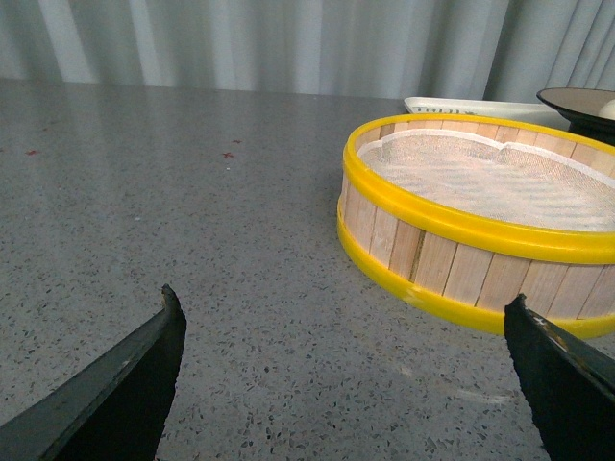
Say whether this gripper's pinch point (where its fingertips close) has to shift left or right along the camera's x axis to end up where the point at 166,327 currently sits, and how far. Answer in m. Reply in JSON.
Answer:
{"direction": "left", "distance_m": 0.040}

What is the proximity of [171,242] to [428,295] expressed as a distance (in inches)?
7.03

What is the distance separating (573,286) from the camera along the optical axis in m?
0.192

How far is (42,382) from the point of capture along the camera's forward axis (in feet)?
0.571

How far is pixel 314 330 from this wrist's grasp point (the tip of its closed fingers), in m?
0.112

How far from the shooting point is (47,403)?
0.212 feet

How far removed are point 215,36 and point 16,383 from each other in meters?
0.646

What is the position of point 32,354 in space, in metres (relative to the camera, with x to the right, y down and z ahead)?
(-0.135, 0.058, 0.186)

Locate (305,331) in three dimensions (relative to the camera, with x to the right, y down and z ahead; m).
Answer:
(-0.001, 0.052, 0.208)

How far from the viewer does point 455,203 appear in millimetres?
284

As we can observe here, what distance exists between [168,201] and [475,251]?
0.248 m

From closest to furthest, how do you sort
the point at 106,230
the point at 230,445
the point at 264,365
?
the point at 230,445
the point at 264,365
the point at 106,230

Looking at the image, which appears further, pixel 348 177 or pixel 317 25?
pixel 317 25

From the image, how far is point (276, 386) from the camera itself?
0.178 m

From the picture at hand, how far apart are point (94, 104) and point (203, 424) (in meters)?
0.600

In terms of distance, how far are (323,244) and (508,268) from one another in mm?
128

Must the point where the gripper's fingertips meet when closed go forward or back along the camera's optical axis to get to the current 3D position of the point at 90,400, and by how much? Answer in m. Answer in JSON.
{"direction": "back", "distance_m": 0.037}

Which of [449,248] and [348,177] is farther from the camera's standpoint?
[348,177]

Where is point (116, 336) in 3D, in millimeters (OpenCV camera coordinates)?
(-99, 52, 198)

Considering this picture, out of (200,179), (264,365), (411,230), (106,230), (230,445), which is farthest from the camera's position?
(200,179)

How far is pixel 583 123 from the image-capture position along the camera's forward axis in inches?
14.48

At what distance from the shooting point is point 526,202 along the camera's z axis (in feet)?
0.968

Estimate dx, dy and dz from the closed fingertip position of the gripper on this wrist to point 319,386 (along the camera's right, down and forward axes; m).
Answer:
(-0.003, 0.049, 0.077)

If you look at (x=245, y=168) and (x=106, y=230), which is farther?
(x=245, y=168)

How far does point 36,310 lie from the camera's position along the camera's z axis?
0.212 metres

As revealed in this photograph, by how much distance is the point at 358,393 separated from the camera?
0.581 feet

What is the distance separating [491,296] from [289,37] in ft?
2.060
